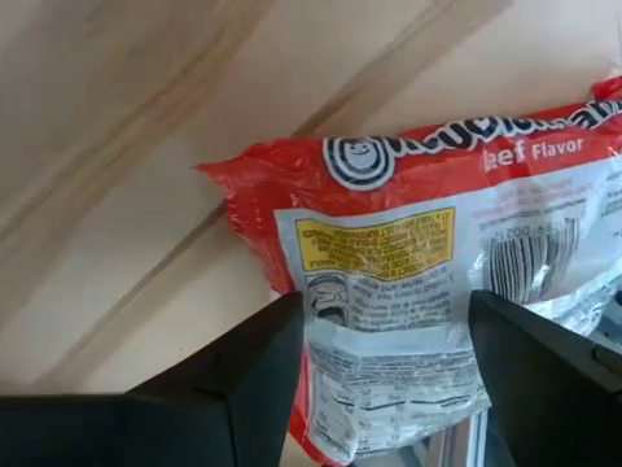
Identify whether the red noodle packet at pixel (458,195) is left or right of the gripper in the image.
right
